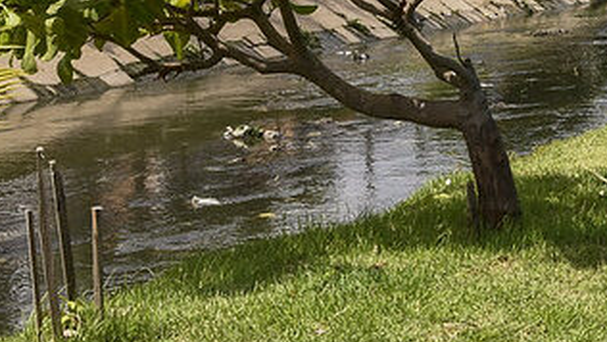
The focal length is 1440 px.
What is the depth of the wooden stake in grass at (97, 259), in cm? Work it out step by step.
Edges: (96, 206), (97, 312)
True size ~ 38.1 cm
Size in the image = sqrt((97 - 96)**2 + (312 - 206)**2) = 106 px
Depth = focal length * true size / size in the image = 1440 * 38.1 / 106 = 517.6 cm
